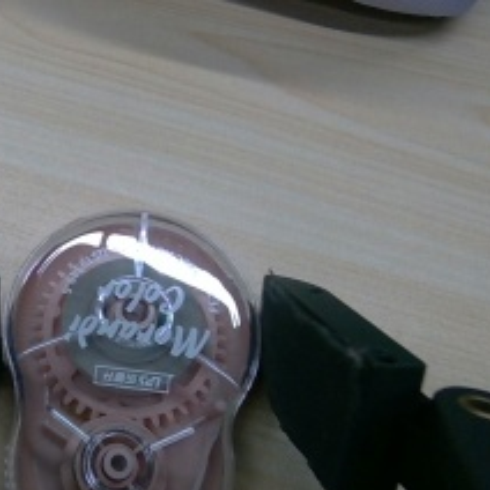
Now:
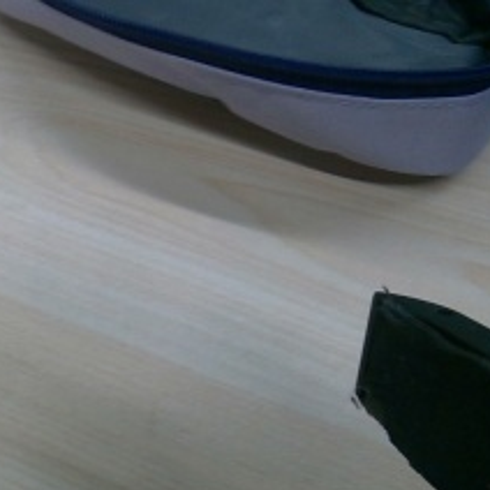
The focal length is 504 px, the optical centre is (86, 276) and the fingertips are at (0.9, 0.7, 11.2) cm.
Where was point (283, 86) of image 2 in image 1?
out of view
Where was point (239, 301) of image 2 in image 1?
[244, 149]
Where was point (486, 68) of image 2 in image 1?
out of view
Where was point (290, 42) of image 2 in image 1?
out of view
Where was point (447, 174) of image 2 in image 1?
[449, 18]
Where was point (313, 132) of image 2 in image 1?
out of view
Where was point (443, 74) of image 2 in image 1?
out of view
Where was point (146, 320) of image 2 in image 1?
[143, 171]
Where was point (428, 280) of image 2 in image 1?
[442, 123]
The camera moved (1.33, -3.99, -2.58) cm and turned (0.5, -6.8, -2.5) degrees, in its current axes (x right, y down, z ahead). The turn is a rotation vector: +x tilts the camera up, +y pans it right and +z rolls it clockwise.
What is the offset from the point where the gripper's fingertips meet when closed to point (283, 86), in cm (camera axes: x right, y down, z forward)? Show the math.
Match in image 1: out of view, so can't triangulate
Depth by eye: about 14.8 cm
Right of the camera = (x - centre x) * depth / focal length = (283 - 86) * 14.8 / 504 = 5.8 cm
Down from the camera = (y - centre y) * depth / focal length = (86 - 276) * 14.8 / 504 = -5.6 cm
From the fingertips = (right, down, depth) - fingertips = (5.8, -5.6, 14.8) - (0.9, 0.7, 11.2) = (4.9, -6.3, 3.6) cm
Would the fingertips close on that exact spot? no
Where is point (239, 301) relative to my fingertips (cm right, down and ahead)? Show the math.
Match in image 1: (244, 149)
Lens distortion: small
With the camera's turn undone = (244, 149) rotated by (-0.5, 6.8, 2.5) degrees = (318, 157)
Disparity in y = 157 - 301 = -144 px
Pixels from centre = 157 - 276 = -119 px
Depth = (focal length * move down - pixels from centre * move ahead) / disparity = (504 * (-3.99) - (-119) * (-2.58)) / (-144) = (-2010.96 - 307.02) / (-144) = -2317.98 / (-144) = 16.1 cm
Right of the camera = (x - centre x) * depth / focal length = (239 - 86) * 16.1 / 504 = 4.9 cm
Down from the camera = (y - centre y) * depth / focal length = (301 - 276) * 16.1 / 504 = 0.8 cm
From the fingertips = (right, down, depth) - fingertips = (4.9, 0.8, 16.1) - (0.9, 0.7, 11.2) = (4.0, 0.1, 4.9) cm
Would the fingertips close on that exact spot? no
